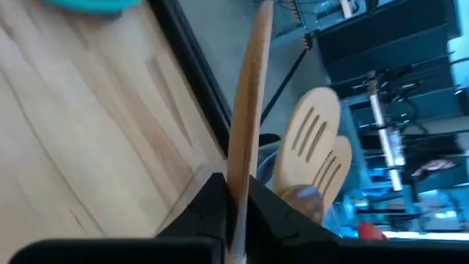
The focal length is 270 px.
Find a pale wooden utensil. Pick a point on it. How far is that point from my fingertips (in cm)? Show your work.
Where the fingertips would meet: at (233, 185), depth ~ 10.9 cm
Pale wooden utensil: at (307, 145), depth ~ 23.2 cm
Ahead = object depth - fingertip depth = 23.2 - 10.9 = 12.3 cm
Right of the fingertips ~ 7.7 cm
Down from the fingertips ~ -1.3 cm
Distance = sqrt(ahead**2 + right**2 + down**2) = sqrt(12.3**2 + 7.7**2 + (-1.3)**2) = 14.6 cm
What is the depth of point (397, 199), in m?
3.512
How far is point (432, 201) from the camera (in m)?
3.326
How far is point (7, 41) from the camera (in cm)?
16.6
